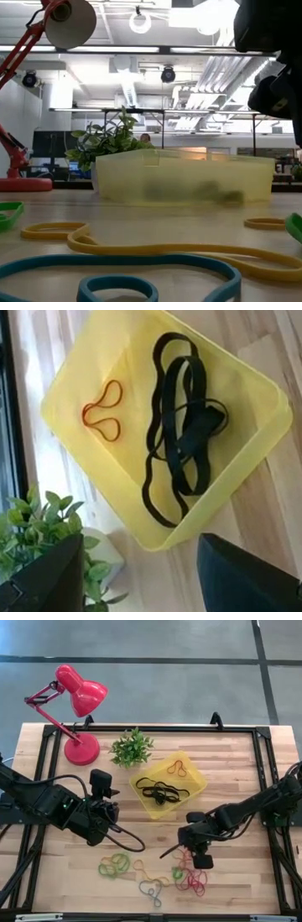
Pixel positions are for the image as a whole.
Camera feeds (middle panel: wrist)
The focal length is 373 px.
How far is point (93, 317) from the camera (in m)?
0.43
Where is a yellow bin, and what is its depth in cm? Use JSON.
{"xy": [87, 354], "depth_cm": 46.4}
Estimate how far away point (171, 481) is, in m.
0.40
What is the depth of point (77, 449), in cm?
49.0
